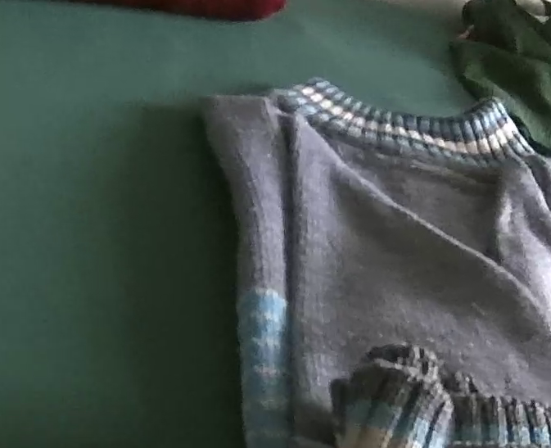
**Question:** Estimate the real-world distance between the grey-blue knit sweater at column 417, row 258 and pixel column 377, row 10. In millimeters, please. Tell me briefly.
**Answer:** It's about 387 millimeters.

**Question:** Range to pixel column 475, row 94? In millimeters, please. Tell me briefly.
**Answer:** Approximately 459 millimeters.

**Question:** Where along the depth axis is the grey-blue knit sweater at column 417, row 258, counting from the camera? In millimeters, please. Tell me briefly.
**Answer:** About 245 millimeters.

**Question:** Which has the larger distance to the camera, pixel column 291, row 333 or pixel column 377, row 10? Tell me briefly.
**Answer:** It would be pixel column 377, row 10.

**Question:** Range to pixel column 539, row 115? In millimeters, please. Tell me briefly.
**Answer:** Roughly 457 millimeters.

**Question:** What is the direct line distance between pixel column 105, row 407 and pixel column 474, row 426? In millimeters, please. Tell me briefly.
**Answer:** ~114 millimeters

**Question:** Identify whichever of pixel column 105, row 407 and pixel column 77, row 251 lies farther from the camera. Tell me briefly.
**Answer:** It's pixel column 77, row 251.

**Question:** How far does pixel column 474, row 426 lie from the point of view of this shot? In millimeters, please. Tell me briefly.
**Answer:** Looks like 159 millimeters.

